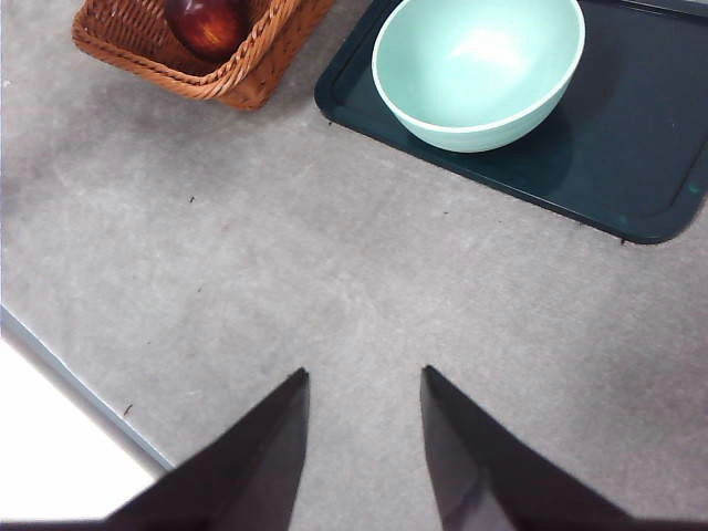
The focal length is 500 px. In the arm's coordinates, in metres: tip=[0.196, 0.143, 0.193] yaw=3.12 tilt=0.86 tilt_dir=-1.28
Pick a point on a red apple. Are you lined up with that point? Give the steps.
Red apple: at (210, 27)
Going straight down, the gripper lands at: (467, 447)
Offset right in the image ≈ -0.156 m
Offset up in the image ≈ 0.294 m
Image right, in the arm's axes = (cos(yaw), sin(yaw)) = (cos(3.12), sin(3.12)) = (-1.000, 0.022)
Image up, in the arm's axes = (-sin(yaw), cos(yaw)) = (-0.022, -1.000)
Move = offset right × image right + offset up × image up = -0.156 × (-1.000, 0.022) + 0.294 × (-0.022, -1.000) = (0.150, -0.297) m
New position = tip + move = (0.196, 0.143) + (0.150, -0.297) = (0.346, -0.154) m
Length of the move = √(0.150² + (-0.297)²) = 0.333 m
Lined up (within 0.02 m)? 0.333 ≥ 0.02, so no
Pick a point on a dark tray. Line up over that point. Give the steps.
Dark tray: at (615, 160)
Going straight down, the gripper lands at: (467, 447)
Offset right in the image ≈ 0.102 m
Offset up in the image ≈ 0.158 m
Image right, in the arm's axes = (cos(yaw), sin(yaw)) = (cos(3.12), sin(3.12)) = (-1.000, 0.022)
Image up, in the arm's axes = (-sin(yaw), cos(yaw)) = (-0.022, -1.000)
Move = offset right × image right + offset up × image up = 0.102 × (-1.000, 0.022) + 0.158 × (-0.022, -1.000) = (-0.105, -0.156) m
New position = tip + move = (0.196, 0.143) + (-0.105, -0.156) = (0.091, -0.013) m
Length of the move = √((-0.105)² + (-0.156)²) = 0.188 m
Lined up already (within 0.02 m)? 0.188 ≥ 0.02, so no
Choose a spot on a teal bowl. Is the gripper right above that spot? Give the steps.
Teal bowl: at (470, 72)
Going straight down, the gripper lands at: (467, 447)
Offset right in the image ≈ 0.025 m
Offset up in the image ≈ 0.241 m
Image right, in the arm's axes = (cos(yaw), sin(yaw)) = (cos(3.12), sin(3.12)) = (-1.000, 0.022)
Image up, in the arm's axes = (-sin(yaw), cos(yaw)) = (-0.022, -1.000)
Move = offset right × image right + offset up × image up = 0.025 × (-1.000, 0.022) + 0.241 × (-0.022, -1.000) = (-0.030, -0.240) m
New position = tip + move = (0.196, 0.143) + (-0.030, -0.240) = (0.166, -0.097) m
Length of the move = √((-0.030)² + (-0.240)²) = 0.242 m
Lined up (within 0.02 m)? 0.242 ≥ 0.02, so no
